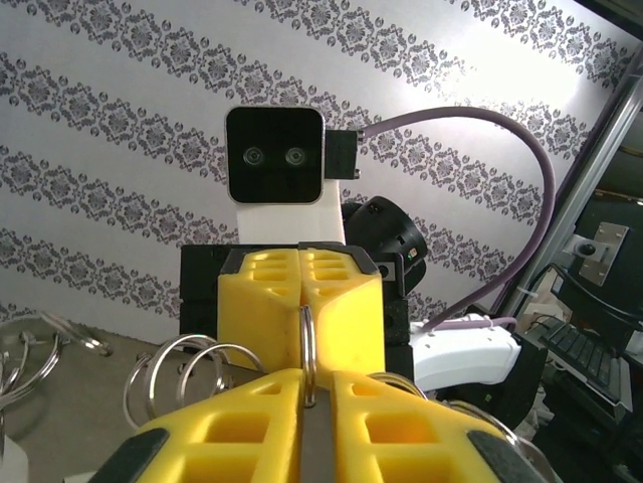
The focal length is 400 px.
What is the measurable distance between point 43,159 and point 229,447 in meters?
0.729

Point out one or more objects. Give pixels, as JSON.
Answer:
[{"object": "keyring", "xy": [307, 342]}]

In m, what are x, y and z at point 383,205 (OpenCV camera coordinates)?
(0.046, -0.026, 0.267)

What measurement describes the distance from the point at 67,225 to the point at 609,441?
13.022 ft

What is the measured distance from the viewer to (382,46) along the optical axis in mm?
632

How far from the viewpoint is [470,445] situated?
0.198 ft

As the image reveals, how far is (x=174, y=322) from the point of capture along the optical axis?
73.4 centimetres

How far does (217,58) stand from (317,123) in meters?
0.523

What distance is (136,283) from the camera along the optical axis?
70.5 cm

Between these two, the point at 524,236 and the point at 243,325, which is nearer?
the point at 243,325

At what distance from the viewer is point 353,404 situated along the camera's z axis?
73 millimetres

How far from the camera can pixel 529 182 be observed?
732 millimetres

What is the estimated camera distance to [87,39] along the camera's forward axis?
23.08 inches

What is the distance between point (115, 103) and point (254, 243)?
0.560 meters

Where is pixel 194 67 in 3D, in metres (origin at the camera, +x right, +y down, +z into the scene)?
(-0.188, -0.275, 0.612)

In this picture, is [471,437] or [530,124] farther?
[530,124]

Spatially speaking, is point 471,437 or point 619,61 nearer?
point 471,437

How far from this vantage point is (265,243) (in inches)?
7.41
